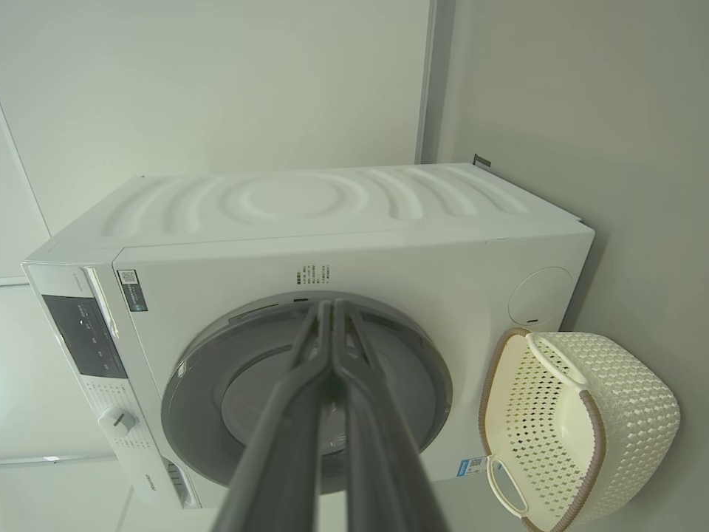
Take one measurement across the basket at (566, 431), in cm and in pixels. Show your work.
Actual size ≈ 29.6 cm
Edge pixels: (479, 427), (674, 438)
Size in the image = √((674 - 479)² + (438 - 427)²) = 195 px
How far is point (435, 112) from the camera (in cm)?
102.8
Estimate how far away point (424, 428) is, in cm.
62.7
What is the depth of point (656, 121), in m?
0.44
